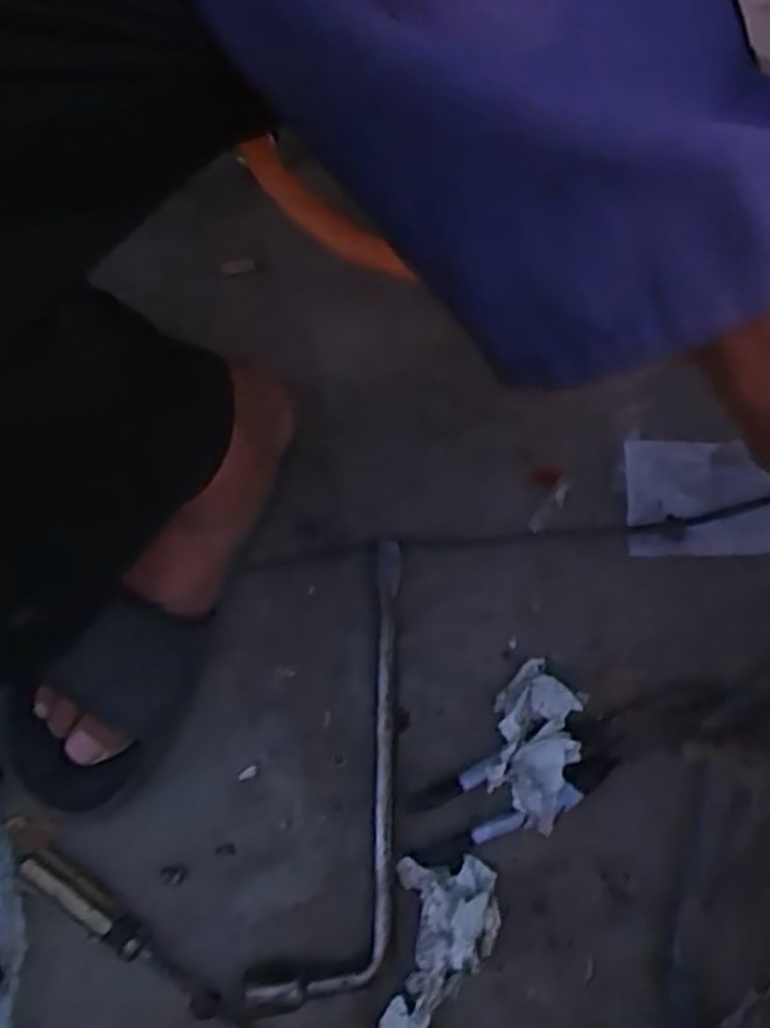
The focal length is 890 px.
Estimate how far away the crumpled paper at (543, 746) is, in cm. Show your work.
Edges: (544, 661), (527, 819)
Real span: about 9.3 cm
Span in pixels = sqrt((544 - 527)^2 + (819 - 661)^2) = 159 px
Depth = focal length * real span / span in pixels = 890 * 9.3 / 159 = 52.1 cm
